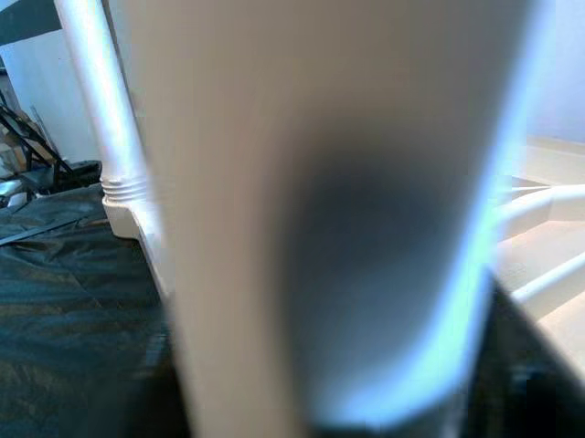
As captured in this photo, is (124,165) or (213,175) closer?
(213,175)

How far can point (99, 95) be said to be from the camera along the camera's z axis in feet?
1.004

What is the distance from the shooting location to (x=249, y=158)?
49 millimetres

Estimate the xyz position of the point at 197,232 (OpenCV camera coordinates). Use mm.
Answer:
(-14, 3, 54)

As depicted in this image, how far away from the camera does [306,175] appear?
0.050 m

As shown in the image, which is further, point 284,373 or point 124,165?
point 124,165

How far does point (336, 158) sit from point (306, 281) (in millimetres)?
18

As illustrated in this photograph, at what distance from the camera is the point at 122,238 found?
13.38 inches

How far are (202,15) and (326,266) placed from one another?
38mm

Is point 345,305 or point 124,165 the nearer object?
point 345,305

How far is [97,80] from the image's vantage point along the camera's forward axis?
30.3cm

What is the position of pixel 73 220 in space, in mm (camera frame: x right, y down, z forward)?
(-229, 7, 385)

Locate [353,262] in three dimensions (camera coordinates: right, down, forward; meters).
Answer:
(0.009, 0.007, 0.054)

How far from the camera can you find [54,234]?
354 mm

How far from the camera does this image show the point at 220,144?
50 millimetres

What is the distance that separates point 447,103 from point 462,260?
2.7 centimetres

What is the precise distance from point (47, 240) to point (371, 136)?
0.373 m

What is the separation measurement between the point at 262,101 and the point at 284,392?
4.2 centimetres

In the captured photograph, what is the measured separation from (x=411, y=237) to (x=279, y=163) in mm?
23

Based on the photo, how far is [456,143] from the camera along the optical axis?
56mm

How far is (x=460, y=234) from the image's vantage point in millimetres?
78
